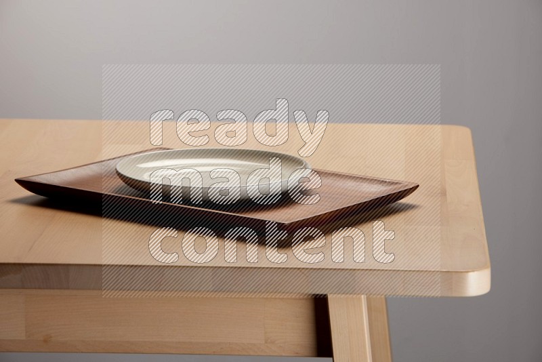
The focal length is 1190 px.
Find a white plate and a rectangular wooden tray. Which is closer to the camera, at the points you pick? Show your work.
White plate: pixel (209, 163), depth ≈ 135.4 cm
Rectangular wooden tray: pixel (238, 213), depth ≈ 118.1 cm
Compare the depths: 118.1 < 135.4
Closer: rectangular wooden tray
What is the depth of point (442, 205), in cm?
126.1
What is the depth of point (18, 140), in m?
1.525
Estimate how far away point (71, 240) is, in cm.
115.2
